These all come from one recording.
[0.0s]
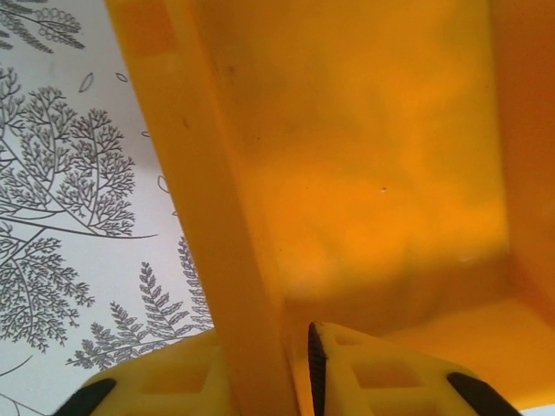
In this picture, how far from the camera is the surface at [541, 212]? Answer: I'd estimate 13.1 cm.
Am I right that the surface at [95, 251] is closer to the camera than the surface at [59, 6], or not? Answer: Nope
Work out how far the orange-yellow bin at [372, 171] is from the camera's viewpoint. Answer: Close to 13.6 cm.
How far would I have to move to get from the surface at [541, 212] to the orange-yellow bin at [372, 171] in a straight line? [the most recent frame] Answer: Around 6.3 cm.
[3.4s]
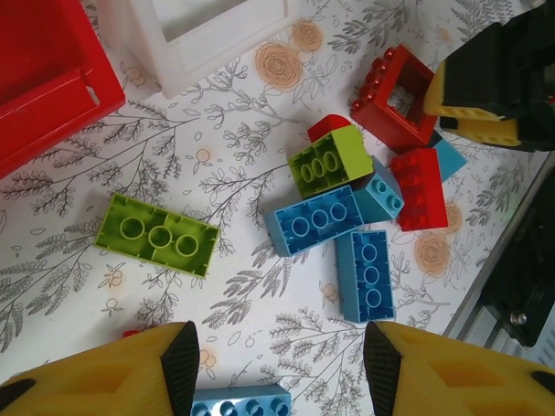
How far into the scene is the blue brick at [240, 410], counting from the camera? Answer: The blue brick at [240, 410] sits about 20.6 cm away.
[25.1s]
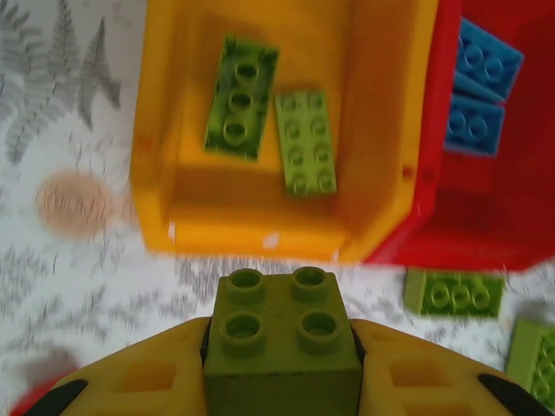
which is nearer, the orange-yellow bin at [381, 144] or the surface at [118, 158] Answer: Going with the orange-yellow bin at [381, 144].
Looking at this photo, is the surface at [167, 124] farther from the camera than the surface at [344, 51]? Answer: Nope
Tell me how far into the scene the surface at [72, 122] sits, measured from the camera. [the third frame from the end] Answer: About 12.1 cm from the camera.
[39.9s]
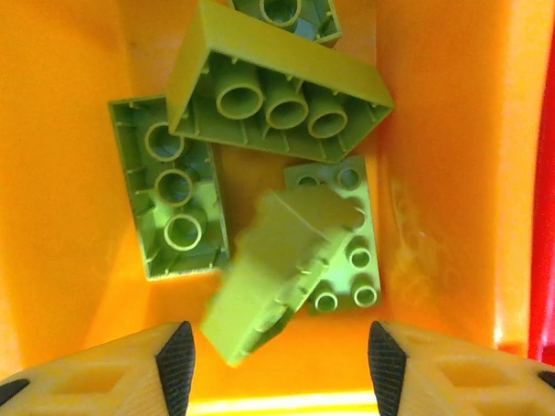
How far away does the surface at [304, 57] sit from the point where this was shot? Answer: 10.2 cm, roughly.
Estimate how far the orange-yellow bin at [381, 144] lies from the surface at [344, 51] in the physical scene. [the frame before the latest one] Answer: Just about 8.4 cm.
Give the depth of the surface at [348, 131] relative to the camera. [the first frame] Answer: The camera is 13.1 cm from the surface at [348, 131].
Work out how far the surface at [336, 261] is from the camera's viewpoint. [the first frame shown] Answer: 14.3 cm.
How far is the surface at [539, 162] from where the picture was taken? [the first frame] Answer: Somewhere near 12.5 cm.
